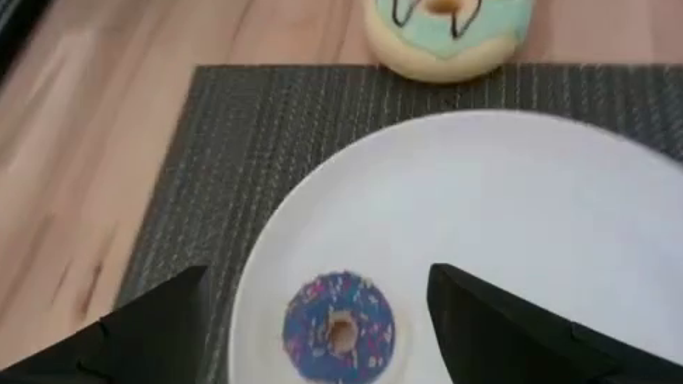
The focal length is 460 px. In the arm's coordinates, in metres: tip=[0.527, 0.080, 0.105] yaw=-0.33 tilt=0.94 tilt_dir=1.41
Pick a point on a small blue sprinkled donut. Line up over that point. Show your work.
Small blue sprinkled donut: at (337, 331)
Where the gripper would land: (354, 362)
Offset right in the image ≈ -0.005 m
Offset up in the image ≈ 0.012 m
Image right, in the arm's axes = (cos(yaw), sin(yaw)) = (cos(-0.33), sin(-0.33)) = (0.946, -0.324)
Image up, in the arm's axes = (-sin(yaw), cos(yaw)) = (0.324, 0.946)
Move = offset right × image right + offset up × image up = -0.005 × (0.946, -0.324) + 0.012 × (0.324, 0.946) = (-0.001, 0.013) m
Target = tip + move = (0.527, 0.080) + (-0.001, 0.013) = (0.526, 0.093) m
Length of the move = √((-0.001)² + 0.013²) = 0.013 m
Lined up to begin with (within 0.02 m)? 0.013 < 0.02, so yes
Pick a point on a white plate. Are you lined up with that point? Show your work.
White plate: at (616, 232)
Where the gripper would land: (354, 362)
Offset right in the image ≈ 0.110 m
Offset up in the image ≈ 0.047 m
Image right, in the arm's axes = (cos(yaw), sin(yaw)) = (cos(-0.33), sin(-0.33)) = (0.946, -0.324)
Image up, in the arm's axes = (-sin(yaw), cos(yaw)) = (0.324, 0.946)
Move = offset right × image right + offset up × image up = 0.110 × (0.946, -0.324) + 0.047 × (0.324, 0.946) = (0.119, 0.009) m
Target = tip + move = (0.527, 0.080) + (0.119, 0.009) = (0.646, 0.089) m
Length of the move = √(0.119² + 0.009²) = 0.119 m
Lined up (within 0.02 m)? 0.119 ≥ 0.02, so no
